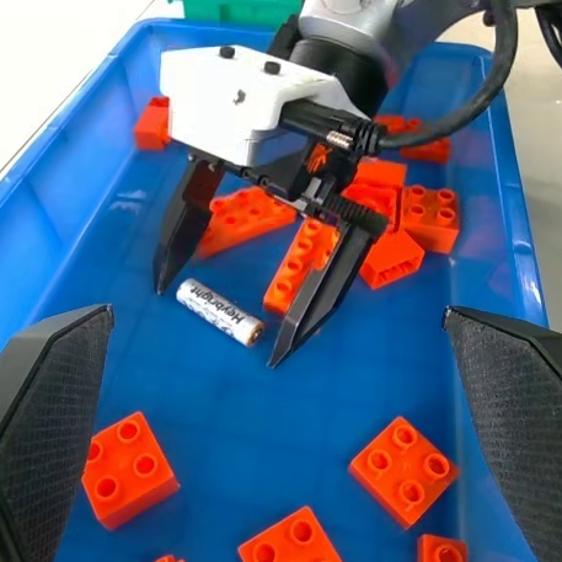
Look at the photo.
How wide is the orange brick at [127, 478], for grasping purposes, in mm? About 29 mm, judging by the image.
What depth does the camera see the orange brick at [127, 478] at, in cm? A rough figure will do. The camera is 17 cm from the orange brick at [127, 478].
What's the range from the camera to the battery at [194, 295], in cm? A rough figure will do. 23 cm or so.
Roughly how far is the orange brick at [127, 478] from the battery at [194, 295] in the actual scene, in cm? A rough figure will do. Roughly 9 cm in a straight line.
